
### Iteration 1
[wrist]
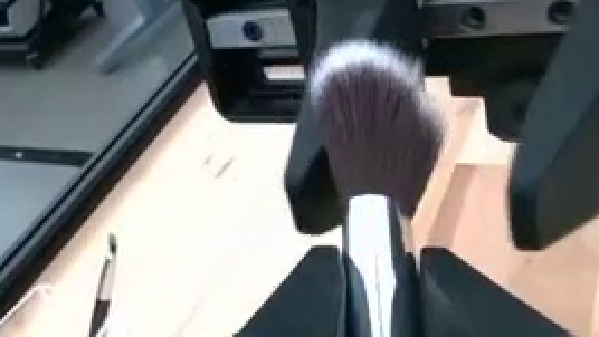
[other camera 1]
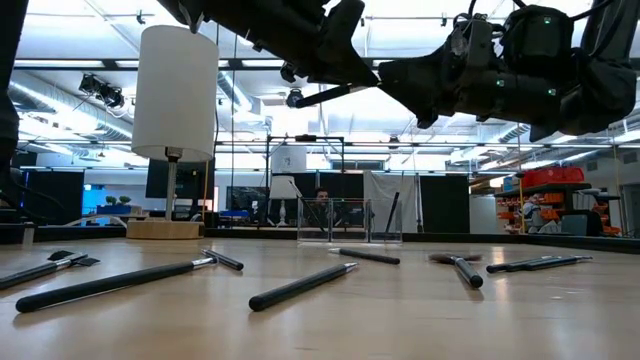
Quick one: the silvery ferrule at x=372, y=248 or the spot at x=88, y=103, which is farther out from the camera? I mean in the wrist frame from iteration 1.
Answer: The spot at x=88, y=103.

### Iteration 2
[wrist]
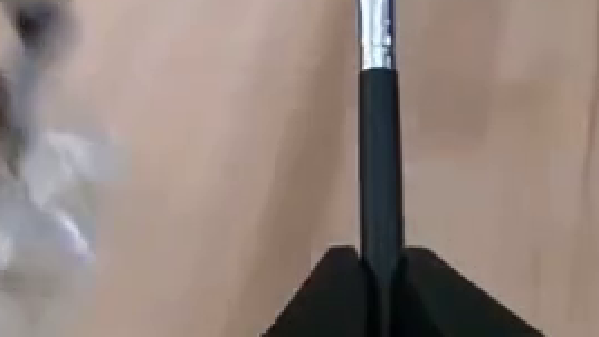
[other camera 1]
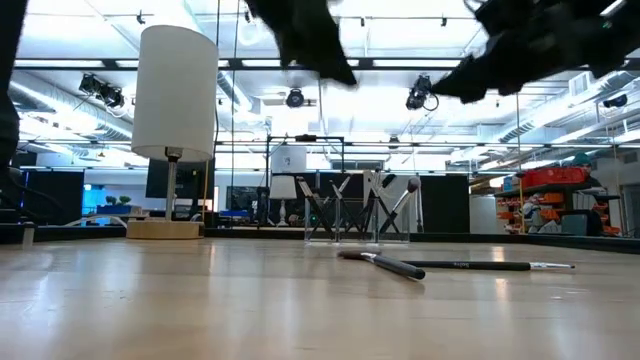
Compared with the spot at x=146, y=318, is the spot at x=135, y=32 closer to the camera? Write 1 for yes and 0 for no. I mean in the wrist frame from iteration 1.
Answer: 0
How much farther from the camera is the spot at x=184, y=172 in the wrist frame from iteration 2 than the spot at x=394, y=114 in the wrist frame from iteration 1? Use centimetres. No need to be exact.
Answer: 24 cm.
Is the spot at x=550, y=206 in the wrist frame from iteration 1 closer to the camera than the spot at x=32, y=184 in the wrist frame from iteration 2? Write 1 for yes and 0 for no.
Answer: 1
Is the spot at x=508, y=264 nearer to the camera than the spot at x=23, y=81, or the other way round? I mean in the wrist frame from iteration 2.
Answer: The spot at x=508, y=264.
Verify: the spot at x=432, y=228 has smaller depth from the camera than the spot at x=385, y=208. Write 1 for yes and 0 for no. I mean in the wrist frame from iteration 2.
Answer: 0
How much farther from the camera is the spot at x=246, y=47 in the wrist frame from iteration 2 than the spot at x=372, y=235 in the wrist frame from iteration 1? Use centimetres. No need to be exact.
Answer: 27 cm.
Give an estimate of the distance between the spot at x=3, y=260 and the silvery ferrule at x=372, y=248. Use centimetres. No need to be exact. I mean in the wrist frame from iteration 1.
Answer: Roughly 43 cm.
